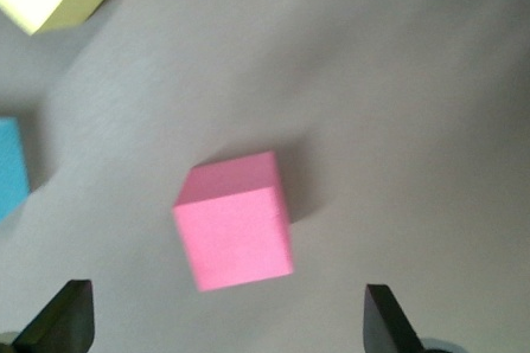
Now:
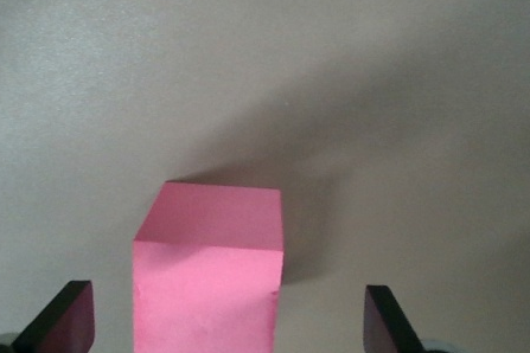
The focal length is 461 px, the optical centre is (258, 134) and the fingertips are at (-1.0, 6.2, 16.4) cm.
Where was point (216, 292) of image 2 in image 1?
[238, 226]
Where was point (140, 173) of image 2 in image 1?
[172, 167]
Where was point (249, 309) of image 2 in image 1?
[264, 232]
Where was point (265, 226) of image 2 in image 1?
[262, 175]
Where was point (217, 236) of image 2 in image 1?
[230, 189]
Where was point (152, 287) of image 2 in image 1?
[194, 235]
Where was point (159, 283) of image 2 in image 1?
[198, 231]
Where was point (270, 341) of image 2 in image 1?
[286, 251]
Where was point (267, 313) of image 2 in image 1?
[277, 231]
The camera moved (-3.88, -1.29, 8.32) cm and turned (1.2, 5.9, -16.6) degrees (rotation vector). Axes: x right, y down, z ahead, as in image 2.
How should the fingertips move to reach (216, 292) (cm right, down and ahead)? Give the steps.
Match in image 1: (238, 226)
Lens distortion: small
Without the rotation = (238, 226) rotated by (-1.2, -5.9, 16.6) degrees = (163, 221)
Shift in y = 221 − 292 = -71 px
Pixels from centre = 221 − 134 = 87 px
Depth = (focal length × move down − pixels from centre × move ahead) ÷ shift = (461 × (-1.29) − 87 × 8.32) ÷ (-71) = (-594.69 − 723.84) ÷ (-71) = -1318.53 ÷ (-71) = 18.6 cm
Right of the camera = (x − centre x) × depth ÷ focal length = (216 − 258) × 18.6 ÷ 461 = -1.7 cm
Down from the camera = (y − centre y) × depth ÷ focal length = (292 − 134) × 18.6 ÷ 461 = 6.4 cm
From the fingertips = (right, down, depth) − fingertips = (-1.7, 6.4, 18.6) − (-1.0, 6.2, 16.4) = (-0.7, 0.2, 2.2) cm
Between the fingers? no
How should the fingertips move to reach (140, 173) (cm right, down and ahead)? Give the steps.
Match in image 1: (172, 167)
Lens distortion: small
Without the rotation = (172, 167) rotated by (-1.2, -5.9, 16.6) degrees = (115, 144)
Shift in y = 144 − 173 = -29 px
Pixels from centre = 144 − 134 = 10 px
Depth = (focal length × move down − pixels from centre × move ahead) ÷ shift = (461 × (-1.29) − 10 × 8.32) ÷ (-29) = (-594.69 − 83.2) ÷ (-29) = -677.89 ÷ (-29) = 23.4 cm
Right of the camera = (x − centre x) × depth ÷ focal length = (140 − 258) × 23.4 ÷ 461 = -6.0 cm
Down from the camera = (y − centre y) × depth ÷ focal length = (173 − 134) × 23.4 ÷ 461 = 2.0 cm
From the fingertips = (right, down, depth) − fingertips = (-6.0, 2.0, 23.4) − (-1.0, 6.2, 16.4) = (-5.0, -4.2, 7.0) cm
Between the fingers? no
